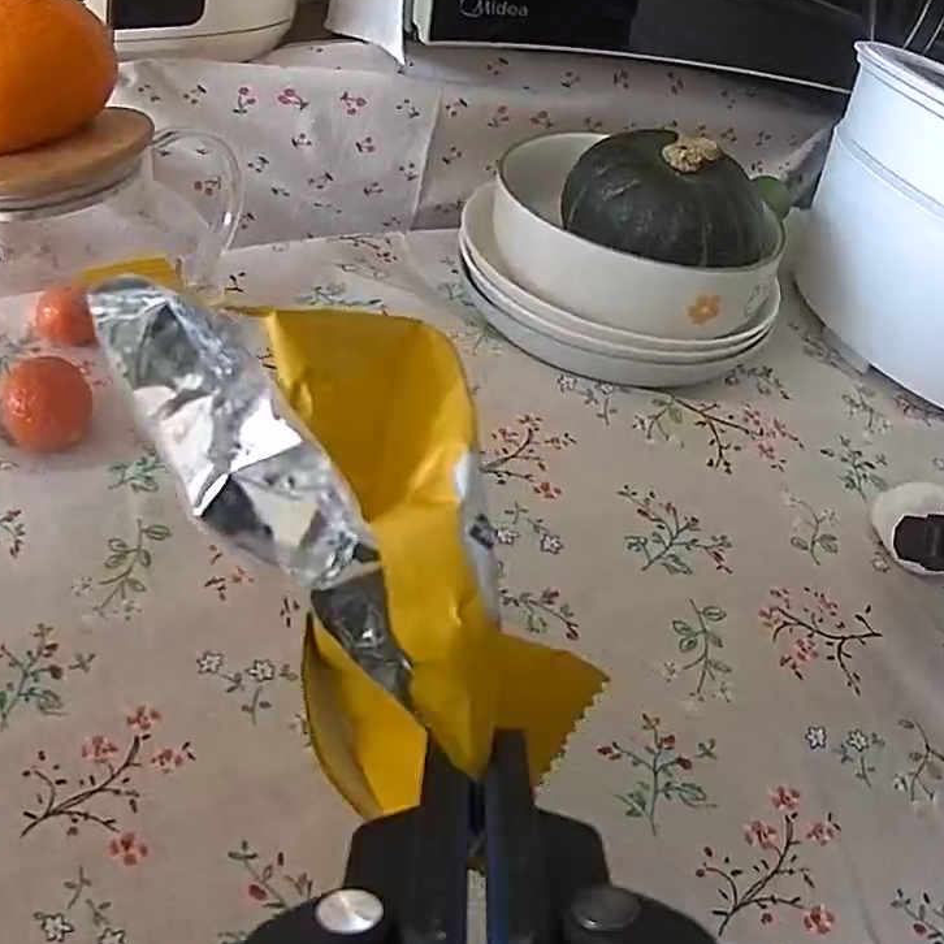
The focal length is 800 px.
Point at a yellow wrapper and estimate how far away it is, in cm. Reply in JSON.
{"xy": [375, 388], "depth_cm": 12.0}
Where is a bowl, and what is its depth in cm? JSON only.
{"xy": [655, 299], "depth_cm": 33.9}
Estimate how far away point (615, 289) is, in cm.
34.0
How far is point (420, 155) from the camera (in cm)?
45.4
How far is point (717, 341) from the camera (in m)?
0.352
